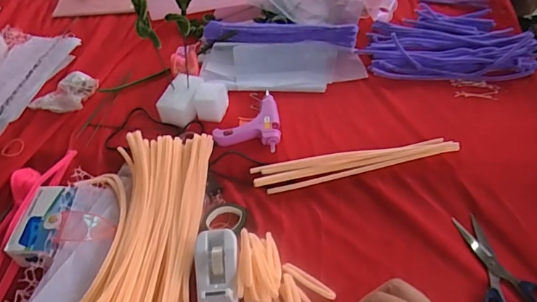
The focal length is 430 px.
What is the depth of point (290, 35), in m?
0.827
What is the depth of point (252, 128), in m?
0.706
